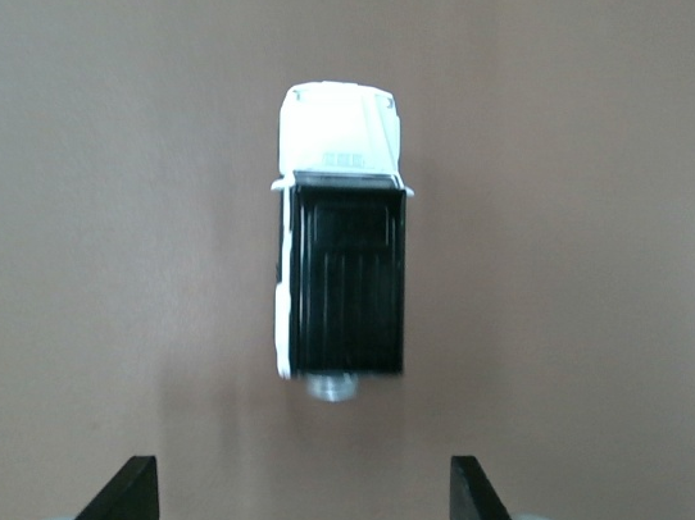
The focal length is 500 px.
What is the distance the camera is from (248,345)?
22.3 cm

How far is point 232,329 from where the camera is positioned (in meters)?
0.222

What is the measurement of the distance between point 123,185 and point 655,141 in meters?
0.259

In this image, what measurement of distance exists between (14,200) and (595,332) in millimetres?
276

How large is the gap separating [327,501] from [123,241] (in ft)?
0.492

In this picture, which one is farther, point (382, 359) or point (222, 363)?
point (222, 363)

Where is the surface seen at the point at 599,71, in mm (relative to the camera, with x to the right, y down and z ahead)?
(125, -94, 252)

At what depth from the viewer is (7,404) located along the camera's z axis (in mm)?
207

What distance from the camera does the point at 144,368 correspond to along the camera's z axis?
0.708ft

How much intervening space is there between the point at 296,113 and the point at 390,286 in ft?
0.245

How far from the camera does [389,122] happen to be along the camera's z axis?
19.4 cm

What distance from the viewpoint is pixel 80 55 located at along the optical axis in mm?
217

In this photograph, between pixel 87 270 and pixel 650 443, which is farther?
pixel 650 443

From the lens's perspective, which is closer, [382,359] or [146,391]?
[382,359]

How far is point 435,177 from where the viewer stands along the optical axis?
0.238 metres

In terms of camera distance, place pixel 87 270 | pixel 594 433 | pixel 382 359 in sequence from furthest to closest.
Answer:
pixel 594 433, pixel 87 270, pixel 382 359

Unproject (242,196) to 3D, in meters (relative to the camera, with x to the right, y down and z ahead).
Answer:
(-0.047, -0.029, 0.225)

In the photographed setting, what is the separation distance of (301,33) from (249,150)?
0.196 ft

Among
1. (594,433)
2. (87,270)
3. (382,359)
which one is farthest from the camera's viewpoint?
(594,433)

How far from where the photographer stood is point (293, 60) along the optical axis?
230 mm

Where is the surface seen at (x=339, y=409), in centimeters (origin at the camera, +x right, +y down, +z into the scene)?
(-0.4, 6.9, 22.7)

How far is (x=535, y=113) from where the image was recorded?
9.69 inches
